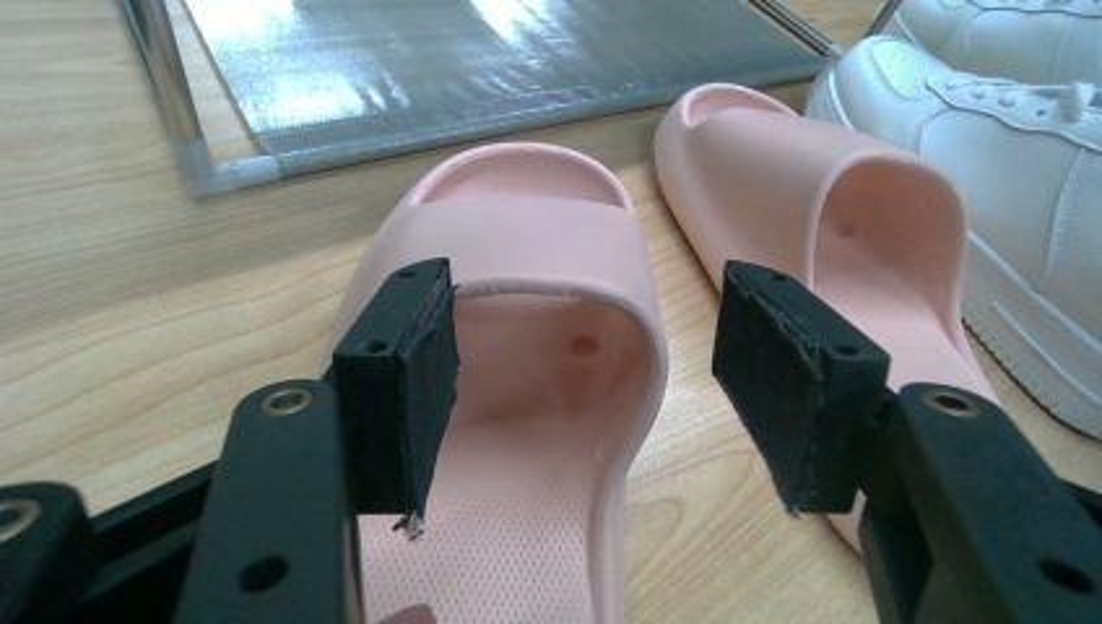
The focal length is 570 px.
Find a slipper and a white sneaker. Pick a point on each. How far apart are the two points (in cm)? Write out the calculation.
Slipper: pixel (796, 198), depth ≈ 21.6 cm
White sneaker: pixel (1007, 136), depth ≈ 27.8 cm
Offset in the image plane ≈ 13.9 cm
Depth offset = 27.8 - 21.6 = 6.2 cm
Distance = √(offset in the image plane² + depth offset²) = √(13.9² + 6.2²) = 15.2 cm
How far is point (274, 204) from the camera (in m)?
0.234
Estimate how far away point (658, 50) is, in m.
0.397
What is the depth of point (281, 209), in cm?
23.4
